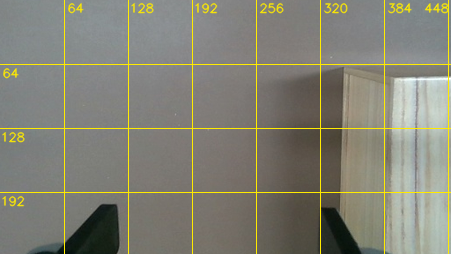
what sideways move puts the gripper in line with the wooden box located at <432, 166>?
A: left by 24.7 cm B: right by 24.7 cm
B
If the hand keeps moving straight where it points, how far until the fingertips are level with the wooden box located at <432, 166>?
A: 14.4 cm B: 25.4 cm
B
